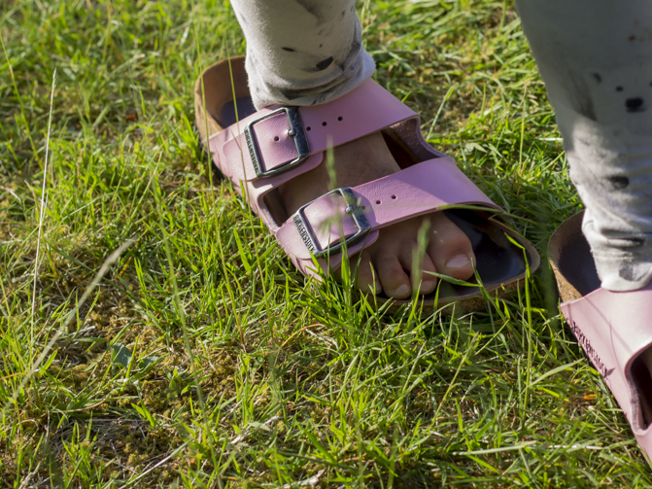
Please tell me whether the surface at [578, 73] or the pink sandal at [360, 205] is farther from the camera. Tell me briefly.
It's the pink sandal at [360, 205].
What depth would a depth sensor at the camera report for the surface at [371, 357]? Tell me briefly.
49.0 cm.
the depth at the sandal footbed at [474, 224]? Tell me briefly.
Depth: 53.6 cm.
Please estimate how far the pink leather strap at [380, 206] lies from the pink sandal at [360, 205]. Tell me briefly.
It's about 0.9 cm.
